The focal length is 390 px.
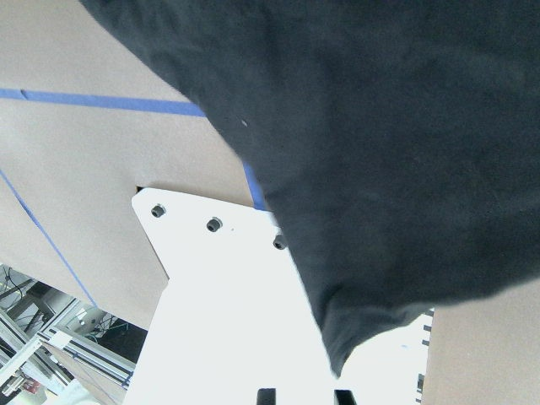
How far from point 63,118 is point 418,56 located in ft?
0.96

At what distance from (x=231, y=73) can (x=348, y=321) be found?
0.19 meters

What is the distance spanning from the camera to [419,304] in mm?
262

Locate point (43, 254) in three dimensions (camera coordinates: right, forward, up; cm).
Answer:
(-35.2, 60.3, -8.2)

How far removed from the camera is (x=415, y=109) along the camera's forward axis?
0.19 m

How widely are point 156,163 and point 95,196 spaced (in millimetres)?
127

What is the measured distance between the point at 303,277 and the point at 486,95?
0.17 m

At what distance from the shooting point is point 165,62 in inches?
8.91

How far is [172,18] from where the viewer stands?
8.02 inches

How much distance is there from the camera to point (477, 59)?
0.16 m

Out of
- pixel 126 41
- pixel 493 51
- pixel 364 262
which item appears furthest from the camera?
pixel 364 262

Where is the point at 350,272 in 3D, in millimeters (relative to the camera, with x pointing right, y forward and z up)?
(56, 274, -50)

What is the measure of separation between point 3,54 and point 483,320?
0.41m

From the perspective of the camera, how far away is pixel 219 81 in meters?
0.22

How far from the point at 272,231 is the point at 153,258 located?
0.20m

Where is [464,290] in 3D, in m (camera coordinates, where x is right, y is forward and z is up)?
(0.120, 0.241, -0.055)

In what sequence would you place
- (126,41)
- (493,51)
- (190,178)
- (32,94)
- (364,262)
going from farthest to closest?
1. (32,94)
2. (190,178)
3. (364,262)
4. (126,41)
5. (493,51)

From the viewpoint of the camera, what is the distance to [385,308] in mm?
271

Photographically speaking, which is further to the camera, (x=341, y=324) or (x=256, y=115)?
(x=341, y=324)

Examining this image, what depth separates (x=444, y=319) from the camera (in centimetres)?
27.3

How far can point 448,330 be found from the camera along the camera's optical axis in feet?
0.91

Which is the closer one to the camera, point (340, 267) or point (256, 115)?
point (256, 115)

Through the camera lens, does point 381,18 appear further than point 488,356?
No
